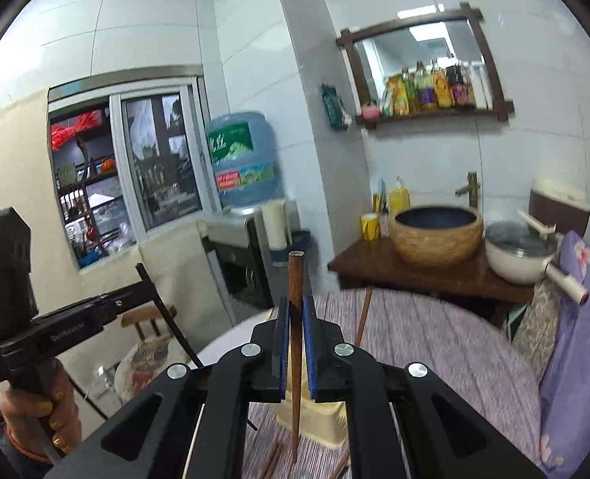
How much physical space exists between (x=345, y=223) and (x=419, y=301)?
0.532 meters

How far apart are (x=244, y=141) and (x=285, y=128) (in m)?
0.189

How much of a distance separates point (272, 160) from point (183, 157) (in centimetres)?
46.2

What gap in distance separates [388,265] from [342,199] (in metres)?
0.352

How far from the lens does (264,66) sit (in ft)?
2.799

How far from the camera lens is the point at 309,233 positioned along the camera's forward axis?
0.973 m

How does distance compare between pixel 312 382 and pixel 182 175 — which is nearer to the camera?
pixel 312 382

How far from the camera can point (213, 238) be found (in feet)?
3.392

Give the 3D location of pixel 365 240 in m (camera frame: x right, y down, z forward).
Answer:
(0.331, 0.003, 1.099)

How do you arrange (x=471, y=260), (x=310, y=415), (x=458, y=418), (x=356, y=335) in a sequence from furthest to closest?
1. (x=471, y=260)
2. (x=356, y=335)
3. (x=310, y=415)
4. (x=458, y=418)

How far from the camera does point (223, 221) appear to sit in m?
0.933

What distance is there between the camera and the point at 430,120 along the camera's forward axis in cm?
84.9

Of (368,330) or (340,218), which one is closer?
(368,330)

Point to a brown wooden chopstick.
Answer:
(295, 342)

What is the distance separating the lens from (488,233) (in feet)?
1.907

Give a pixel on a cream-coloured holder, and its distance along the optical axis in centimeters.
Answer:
[322, 423], 24.2 centimeters

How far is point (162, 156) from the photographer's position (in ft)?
3.159

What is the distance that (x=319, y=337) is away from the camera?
8.2 cm

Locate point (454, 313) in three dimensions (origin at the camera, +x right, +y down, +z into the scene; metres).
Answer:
(0.407, 0.186, 0.492)
